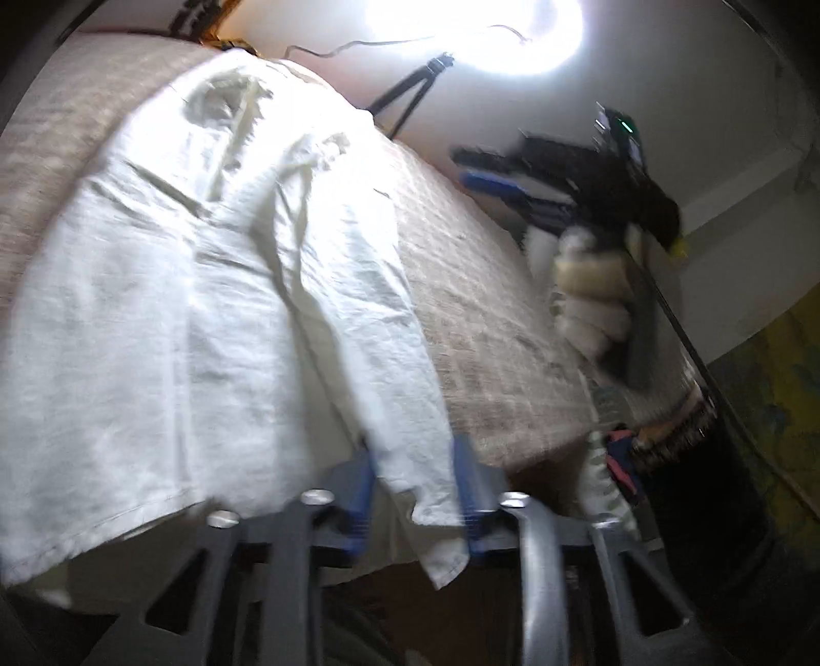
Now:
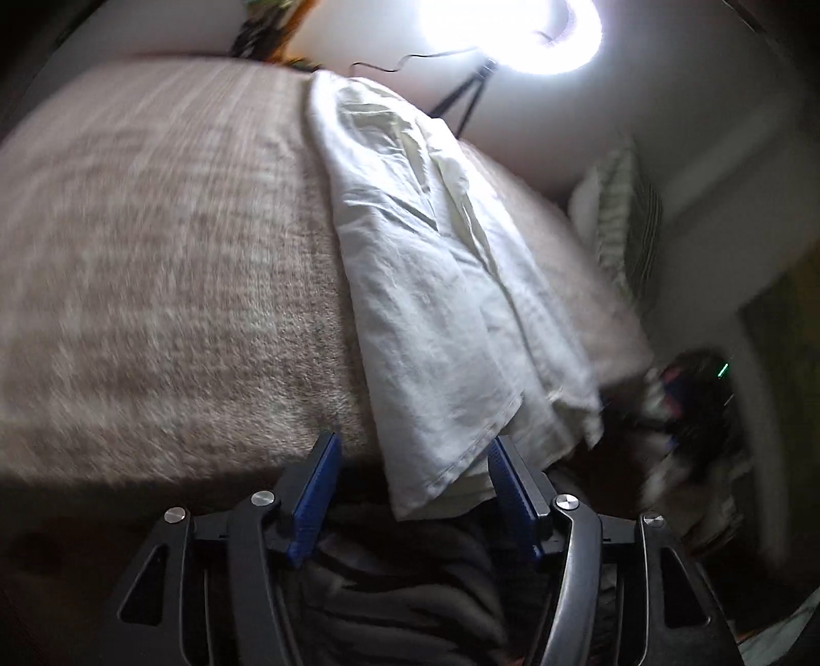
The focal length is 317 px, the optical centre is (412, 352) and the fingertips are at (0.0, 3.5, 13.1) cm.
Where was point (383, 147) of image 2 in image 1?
[213, 121]
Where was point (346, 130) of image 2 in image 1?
[188, 104]
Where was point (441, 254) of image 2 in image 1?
[151, 249]
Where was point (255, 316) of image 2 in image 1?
out of view
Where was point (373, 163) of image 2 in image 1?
[170, 135]
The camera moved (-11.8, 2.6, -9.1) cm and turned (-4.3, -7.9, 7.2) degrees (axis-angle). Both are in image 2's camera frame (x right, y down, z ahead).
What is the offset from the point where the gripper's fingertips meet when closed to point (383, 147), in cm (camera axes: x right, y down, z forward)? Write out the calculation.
Match in image 1: (213, 121)
Lens distortion: too large to triangulate
Depth ≈ 24.6 cm
Right of the camera ≈ -2.6 cm
Down from the camera ≈ -18.8 cm
Offset = (right, down, depth) - fingertips = (-2.6, -18.8, 24.6) - (0.0, 3.5, 13.1) = (-2.6, -22.3, 11.5) cm
Is that point where the fingertips would close? no
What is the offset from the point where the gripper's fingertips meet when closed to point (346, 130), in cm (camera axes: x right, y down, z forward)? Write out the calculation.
Match in image 1: (188, 104)
Lens distortion: too large to triangulate
Depth ≈ 22.8 cm
Right of the camera ≈ -5.8 cm
Down from the camera ≈ -19.8 cm
Offset = (right, down, depth) - fingertips = (-5.8, -19.8, 22.8) - (0.0, 3.5, 13.1) = (-5.8, -23.3, 9.7) cm
Is that point where the fingertips would close? no
